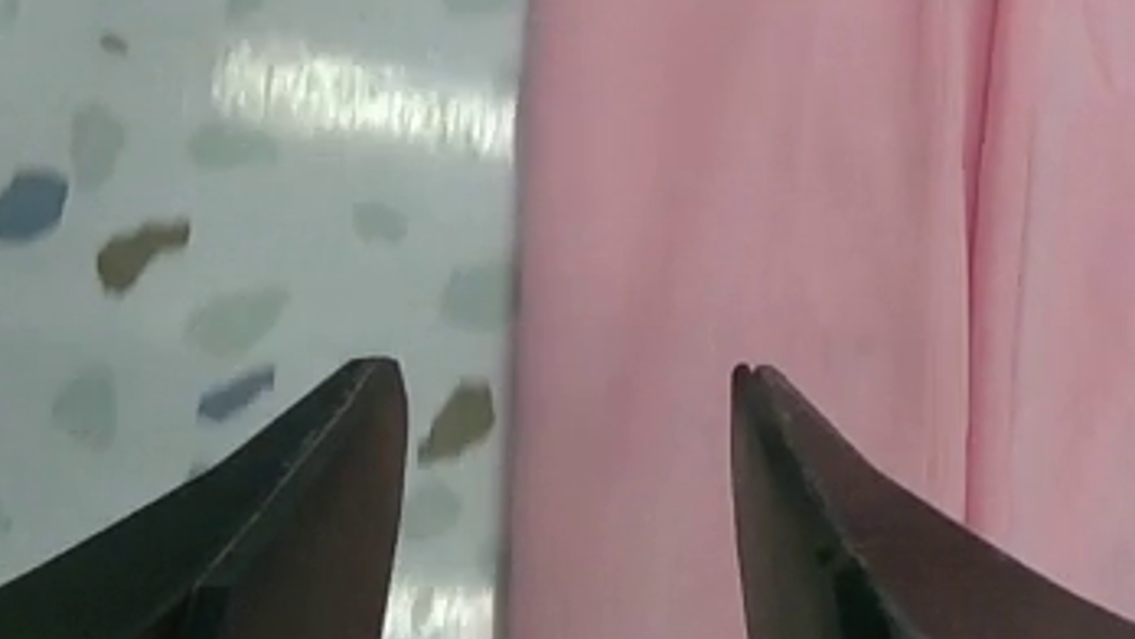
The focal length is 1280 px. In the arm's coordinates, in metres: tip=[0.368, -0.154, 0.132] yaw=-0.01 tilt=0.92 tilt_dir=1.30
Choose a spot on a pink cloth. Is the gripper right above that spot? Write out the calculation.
Pink cloth: pixel (934, 30)
Going straight down, the gripper lands at: (394, 314)
Error right in the picture ≈ 0.130 m
Error up in the picture ≈ 0.066 m
Picture right, in the arm's axes = (cos(yaw), sin(yaw)) = (cos(-0.01), sin(-0.01)) = (1.000, -0.010)
Picture up, in the arm's axes = (-sin(yaw), cos(yaw)) = (0.010, 1.000)
Move = error right × picture right + error up × picture up = 0.130 × (1.000, -0.010) + 0.066 × (0.010, 1.000) = (0.131, 0.065) m
Goal = tip + move = (0.368, -0.154) + (0.131, 0.065) = (0.499, -0.089) m
Distance to move = √(0.131² + 0.065²) = 0.146 m
Lined up (within 0.02 m)? 0.146 ≥ 0.02, so no
